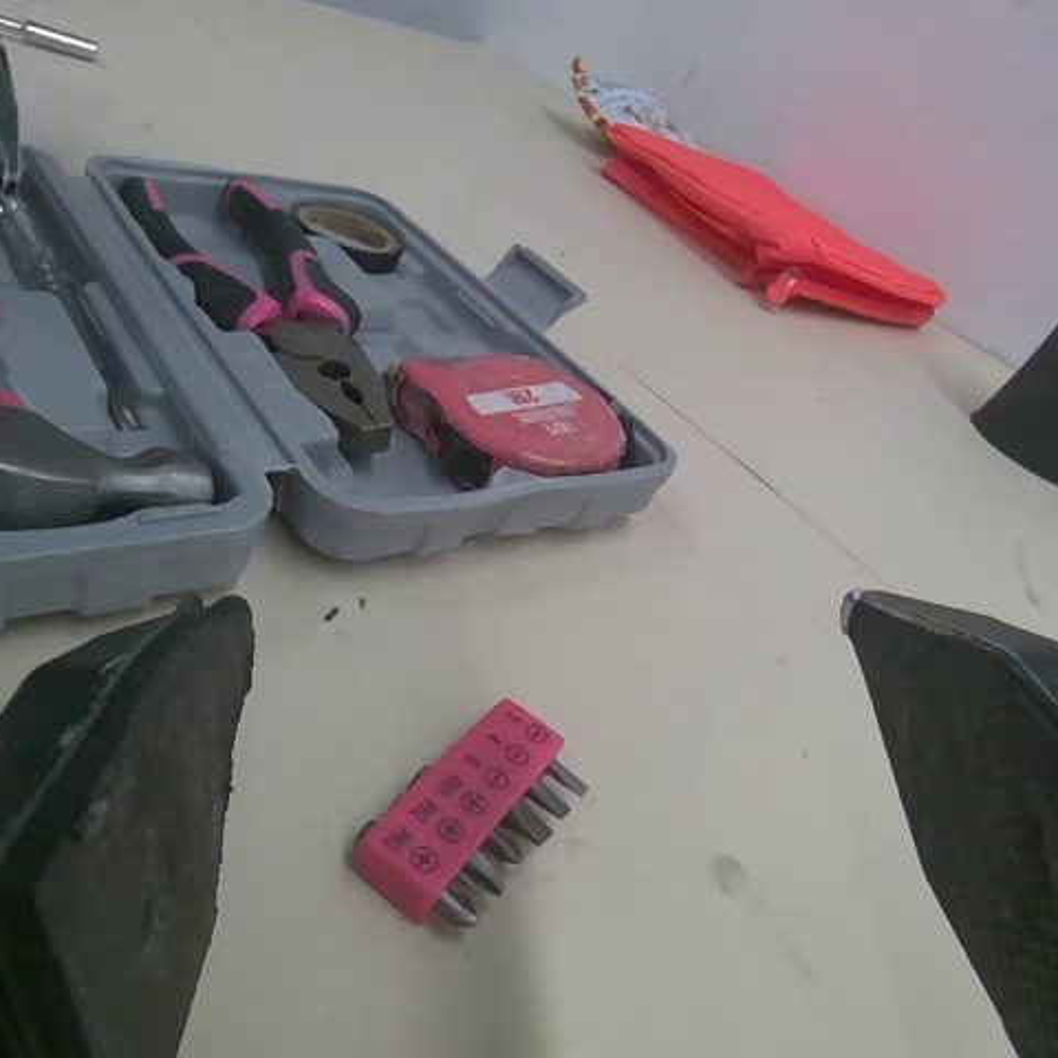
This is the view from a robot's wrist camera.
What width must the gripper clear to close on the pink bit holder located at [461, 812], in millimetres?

24 millimetres

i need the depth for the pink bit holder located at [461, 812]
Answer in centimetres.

14.9 centimetres

